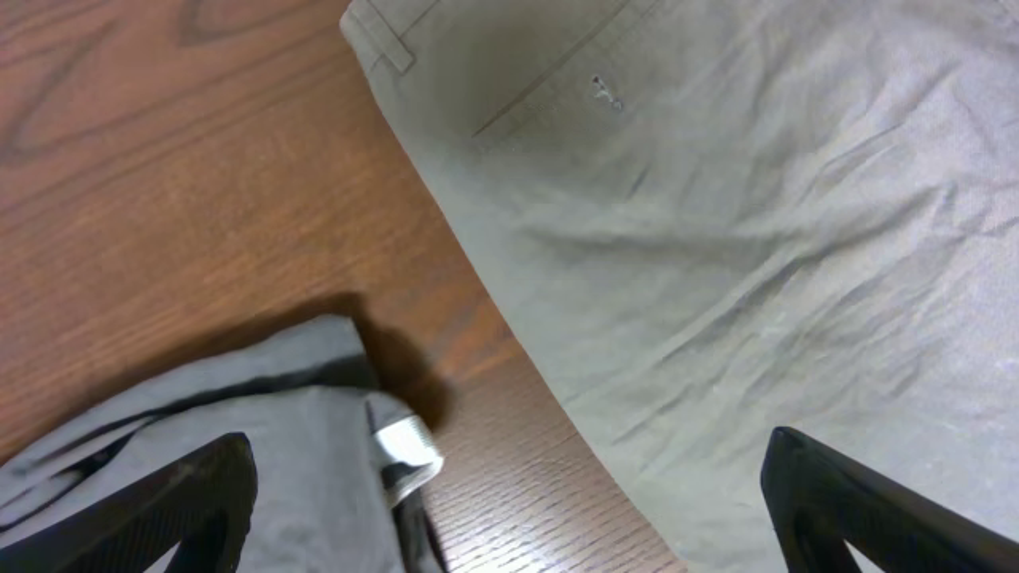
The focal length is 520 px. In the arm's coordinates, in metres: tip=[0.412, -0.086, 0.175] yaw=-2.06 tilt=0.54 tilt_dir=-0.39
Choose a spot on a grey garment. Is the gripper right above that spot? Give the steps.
Grey garment: at (720, 167)
Where the gripper would land: (527, 386)
Offset right in the picture ≈ 0.095 m
Offset up in the picture ≈ 0.108 m
Picture right, in the arm's axes = (cos(yaw), sin(yaw)) = (cos(-2.06), sin(-2.06)) = (-0.470, -0.883)
Picture up, in the arm's axes = (-sin(yaw), cos(yaw)) = (0.883, -0.470)
Move = offset right * picture right + offset up * picture up = 0.095 * (-0.470, -0.883) + 0.108 * (0.883, -0.470) = (0.051, -0.135) m
Goal = tip + move = (0.412, -0.086) + (0.051, -0.135) = (0.463, -0.221) m
Distance to move = sqrt(0.051^2 + (-0.135)^2) = 0.144 m
Lined up (within 0.02 m)? 0.144 >= 0.02, so no
